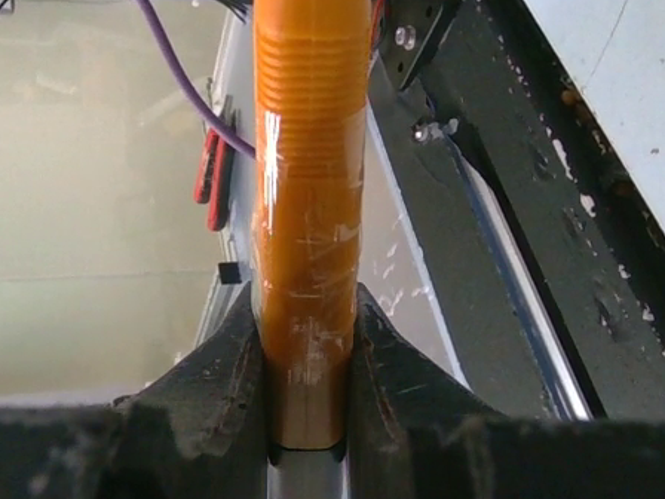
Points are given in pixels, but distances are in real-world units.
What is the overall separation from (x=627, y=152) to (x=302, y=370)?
0.18 meters

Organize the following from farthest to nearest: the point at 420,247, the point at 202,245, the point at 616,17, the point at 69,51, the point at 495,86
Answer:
1. the point at 202,245
2. the point at 69,51
3. the point at 420,247
4. the point at 495,86
5. the point at 616,17

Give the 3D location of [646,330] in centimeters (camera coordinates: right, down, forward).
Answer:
(11.1, 2.8, 23.1)

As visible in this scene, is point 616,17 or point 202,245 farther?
point 202,245

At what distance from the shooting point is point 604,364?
0.25 meters

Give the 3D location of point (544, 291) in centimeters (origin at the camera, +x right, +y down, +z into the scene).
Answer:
(9.2, 1.8, 28.2)

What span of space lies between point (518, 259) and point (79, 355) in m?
1.69

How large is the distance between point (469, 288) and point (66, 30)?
1088mm

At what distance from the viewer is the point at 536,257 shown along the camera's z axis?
28.4 cm

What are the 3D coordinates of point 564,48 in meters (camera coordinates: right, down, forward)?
(0.096, -0.083, 0.263)

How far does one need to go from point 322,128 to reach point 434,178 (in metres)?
0.27

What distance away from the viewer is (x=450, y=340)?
13.64 inches

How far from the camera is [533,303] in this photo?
0.937 ft

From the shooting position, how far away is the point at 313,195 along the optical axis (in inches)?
3.68

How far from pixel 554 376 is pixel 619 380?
0.03 metres

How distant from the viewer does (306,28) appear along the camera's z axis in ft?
0.28

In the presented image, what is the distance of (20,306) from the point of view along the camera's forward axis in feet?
5.16

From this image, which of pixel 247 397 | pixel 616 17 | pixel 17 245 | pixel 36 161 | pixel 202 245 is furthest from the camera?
pixel 202 245

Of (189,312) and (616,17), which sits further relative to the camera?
(189,312)

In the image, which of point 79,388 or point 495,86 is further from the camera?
point 79,388

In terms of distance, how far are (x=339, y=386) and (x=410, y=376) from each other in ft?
0.07

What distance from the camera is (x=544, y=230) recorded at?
0.28 metres

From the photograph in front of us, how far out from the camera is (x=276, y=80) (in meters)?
0.09
